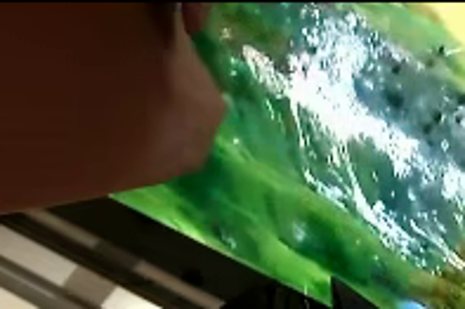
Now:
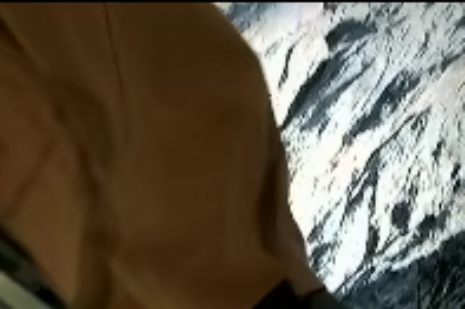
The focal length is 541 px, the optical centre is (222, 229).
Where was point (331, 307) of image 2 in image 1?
on the gripper
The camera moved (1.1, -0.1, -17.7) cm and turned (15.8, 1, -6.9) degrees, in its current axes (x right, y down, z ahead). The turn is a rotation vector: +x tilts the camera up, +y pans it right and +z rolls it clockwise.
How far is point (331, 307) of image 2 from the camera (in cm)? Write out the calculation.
Match in image 1: it moves with the camera, so can't triangulate
Depth by eye ≈ 14.3 cm
